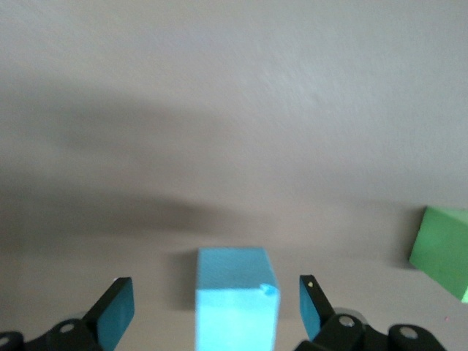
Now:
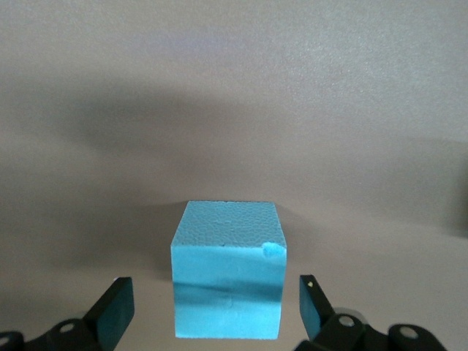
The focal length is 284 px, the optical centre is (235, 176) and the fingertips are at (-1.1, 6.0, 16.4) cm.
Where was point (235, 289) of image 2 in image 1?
[242, 320]
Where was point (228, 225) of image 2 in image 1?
[234, 270]
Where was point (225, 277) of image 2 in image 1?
[235, 312]
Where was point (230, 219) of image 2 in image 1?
[234, 265]
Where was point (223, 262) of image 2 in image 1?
[233, 300]
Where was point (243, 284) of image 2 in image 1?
[247, 316]
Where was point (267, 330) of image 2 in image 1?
[264, 347]
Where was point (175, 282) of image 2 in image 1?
[199, 316]
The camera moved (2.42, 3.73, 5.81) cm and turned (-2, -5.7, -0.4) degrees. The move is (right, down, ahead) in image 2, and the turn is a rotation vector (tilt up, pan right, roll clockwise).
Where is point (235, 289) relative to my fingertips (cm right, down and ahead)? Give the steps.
Same point in image 1: (242, 320)
Lens distortion: small
Without the rotation = (242, 320) rotated by (2, 5.7, 0.4) degrees = (269, 309)
Parallax in x = 269 - 235 = 34 px
Pixels from centre = 269 - 235 = 34 px
Depth = (focal length * move right - pixels from centre * move ahead) / parallax = (284 * 2.42 - 34 * 5.81) / 34 = (687.28 - 197.54) / 34 = 489.74 / 34 = 14.4 cm
Right of the camera = (x - centre x) * depth / focal length = (235 - 235) * 14.4 / 284 = 0.0 cm
Down from the camera = (y - centre y) * depth / focal length = (289 - 176) * 14.4 / 284 = 5.7 cm
From the fingertips = (right, down, depth) - fingertips = (0.0, 5.7, 14.4) - (-1.1, 6.0, 16.4) = (1.1, -0.3, -2.0) cm
If I closed now, would that point be between the fingertips? yes
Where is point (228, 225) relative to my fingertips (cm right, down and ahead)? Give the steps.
Same point in image 1: (234, 270)
Lens distortion: small
Without the rotation = (234, 270) rotated by (2, 5.7, 0.4) degrees = (262, 260)
Parallax in y = 260 - 225 = 35 px
Pixels from centre = 260 - 176 = 84 px
Depth = (focal length * move down - pixels from centre * move ahead) / parallax = (284 * 3.73 - 84 * 5.81) / 35 = (1059.32 - 488.04) / 35 = 571.28 / 35 = 16.3 cm
Right of the camera = (x - centre x) * depth / focal length = (228 - 235) * 16.3 / 284 = -0.4 cm
Down from the camera = (y - centre y) * depth / focal length = (225 - 176) * 16.3 / 284 = 2.8 cm
From the fingertips = (right, down, depth) - fingertips = (-0.4, 2.8, 16.3) - (-1.1, 6.0, 16.4) = (0.7, -3.2, -0.1) cm
If I closed now, would that point be between the fingertips? no
